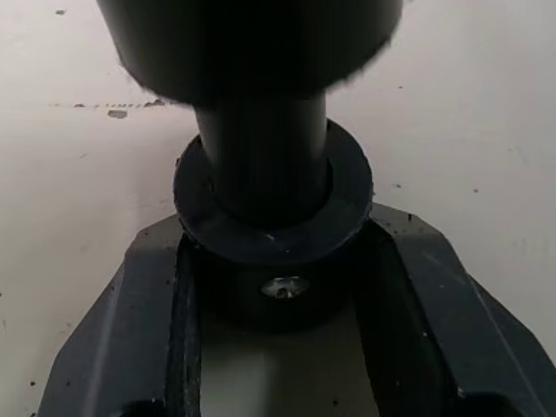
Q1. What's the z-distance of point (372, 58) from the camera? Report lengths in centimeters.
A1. 6.0 centimeters

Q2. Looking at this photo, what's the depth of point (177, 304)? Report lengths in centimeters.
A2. 7.0 centimeters

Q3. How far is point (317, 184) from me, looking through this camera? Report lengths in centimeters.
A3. 7.5 centimeters

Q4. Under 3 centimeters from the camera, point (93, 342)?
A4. no

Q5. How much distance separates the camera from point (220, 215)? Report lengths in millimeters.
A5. 78 millimeters

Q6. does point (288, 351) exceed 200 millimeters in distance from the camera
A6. no

